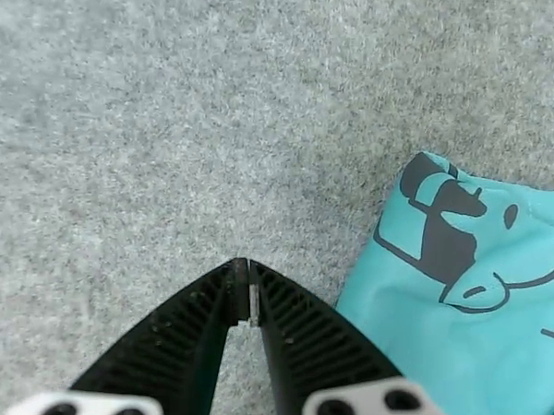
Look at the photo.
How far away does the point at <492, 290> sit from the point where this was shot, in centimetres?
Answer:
19.7 cm from the camera.
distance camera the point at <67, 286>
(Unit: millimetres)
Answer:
174 mm, roughly.
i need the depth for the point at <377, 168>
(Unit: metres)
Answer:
Close to 0.193 m.
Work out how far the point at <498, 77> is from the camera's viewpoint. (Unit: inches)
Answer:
It's about 7.8 in away.
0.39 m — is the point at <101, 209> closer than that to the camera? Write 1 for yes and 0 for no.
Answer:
1
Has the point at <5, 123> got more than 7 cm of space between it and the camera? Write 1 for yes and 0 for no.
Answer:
1
